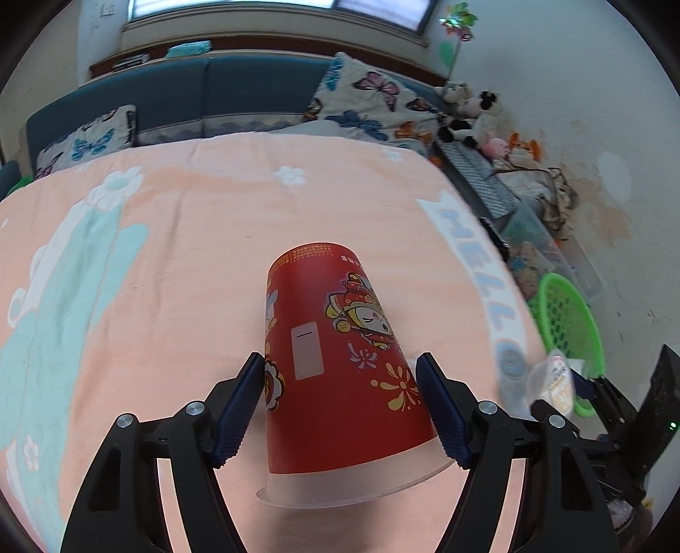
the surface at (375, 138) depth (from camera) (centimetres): 91.9
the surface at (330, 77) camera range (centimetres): 78.9
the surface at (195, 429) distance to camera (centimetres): 6.3
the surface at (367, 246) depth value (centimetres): 28.2
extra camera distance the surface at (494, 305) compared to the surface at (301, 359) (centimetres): 19.1
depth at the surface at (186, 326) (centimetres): 18.3
